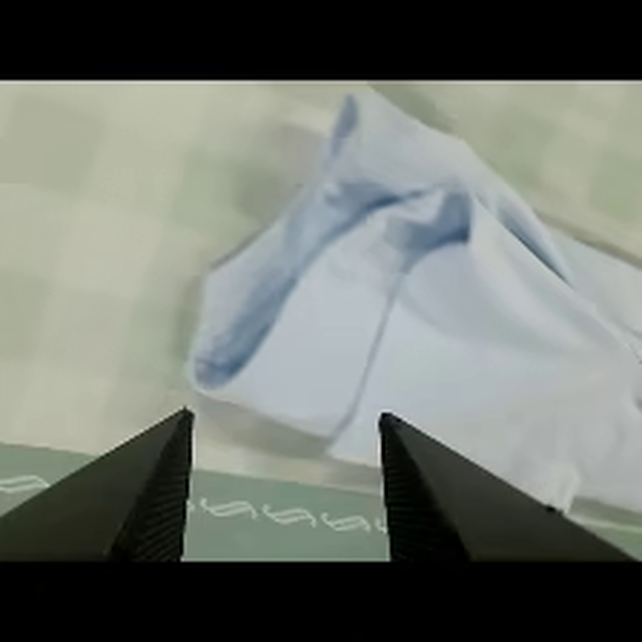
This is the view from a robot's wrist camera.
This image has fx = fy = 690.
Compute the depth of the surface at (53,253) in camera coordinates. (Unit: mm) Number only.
309
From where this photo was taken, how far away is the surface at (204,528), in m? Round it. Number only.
0.36
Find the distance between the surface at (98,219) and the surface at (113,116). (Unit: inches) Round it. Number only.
2
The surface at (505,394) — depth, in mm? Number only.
411
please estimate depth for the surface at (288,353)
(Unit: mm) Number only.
357
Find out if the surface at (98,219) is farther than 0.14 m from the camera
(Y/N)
Y
